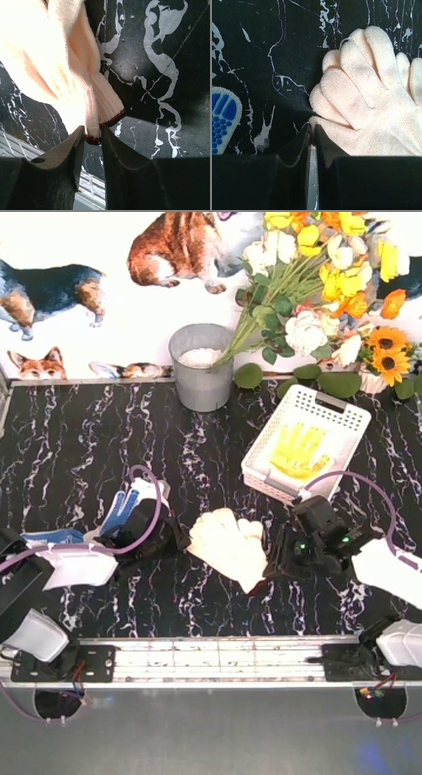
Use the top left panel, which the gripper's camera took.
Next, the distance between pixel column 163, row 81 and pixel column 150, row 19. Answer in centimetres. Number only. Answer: 4.2
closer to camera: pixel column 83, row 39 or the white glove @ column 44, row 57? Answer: pixel column 83, row 39
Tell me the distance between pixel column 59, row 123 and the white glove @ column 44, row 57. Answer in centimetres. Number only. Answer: 9.7
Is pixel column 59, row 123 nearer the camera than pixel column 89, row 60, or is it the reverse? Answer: pixel column 89, row 60
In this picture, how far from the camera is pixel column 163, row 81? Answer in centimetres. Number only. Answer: 12.5
